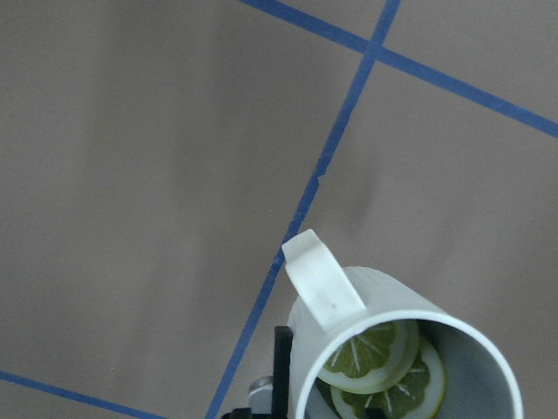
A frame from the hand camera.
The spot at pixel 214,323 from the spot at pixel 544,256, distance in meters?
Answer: 0.305 m
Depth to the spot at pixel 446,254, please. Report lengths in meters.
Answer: 0.360 m
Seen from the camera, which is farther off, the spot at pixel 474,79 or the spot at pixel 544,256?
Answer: The spot at pixel 544,256
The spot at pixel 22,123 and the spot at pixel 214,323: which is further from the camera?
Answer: The spot at pixel 214,323
